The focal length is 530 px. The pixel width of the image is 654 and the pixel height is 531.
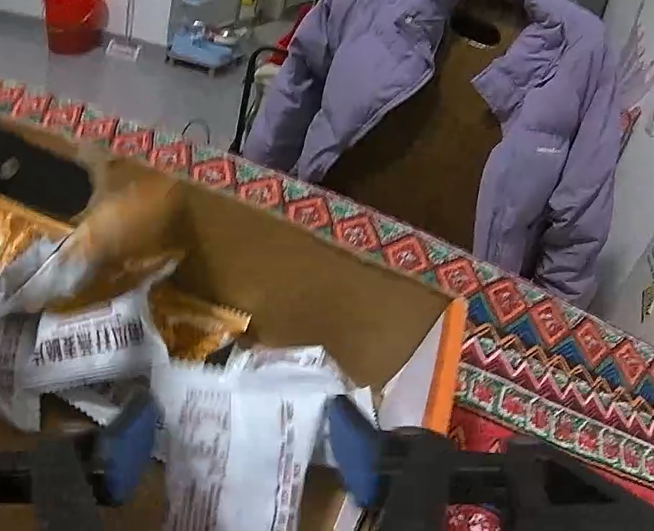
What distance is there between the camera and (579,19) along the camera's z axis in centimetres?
74.8

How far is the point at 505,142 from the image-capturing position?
0.828 meters

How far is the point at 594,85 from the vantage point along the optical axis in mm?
773

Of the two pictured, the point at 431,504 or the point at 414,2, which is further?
the point at 414,2

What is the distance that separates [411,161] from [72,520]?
93.6cm

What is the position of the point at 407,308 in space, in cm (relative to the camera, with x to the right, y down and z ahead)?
(3.4, 1.8, 22.0)

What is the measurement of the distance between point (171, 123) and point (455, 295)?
201.0 centimetres

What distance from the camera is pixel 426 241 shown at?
1.194 ft

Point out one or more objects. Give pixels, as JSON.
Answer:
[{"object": "white packet", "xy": [235, 451]}]

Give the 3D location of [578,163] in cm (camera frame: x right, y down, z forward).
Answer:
(42.8, -17.0, 81.7)

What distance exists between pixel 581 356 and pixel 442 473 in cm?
27.8

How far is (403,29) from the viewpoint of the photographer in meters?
0.826

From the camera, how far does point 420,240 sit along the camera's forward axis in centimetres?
36.4

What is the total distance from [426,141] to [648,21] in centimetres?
132.1

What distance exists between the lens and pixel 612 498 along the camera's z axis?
0.071 m

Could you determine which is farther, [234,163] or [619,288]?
[619,288]

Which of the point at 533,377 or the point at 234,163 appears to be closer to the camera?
the point at 533,377

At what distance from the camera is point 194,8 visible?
2.550m
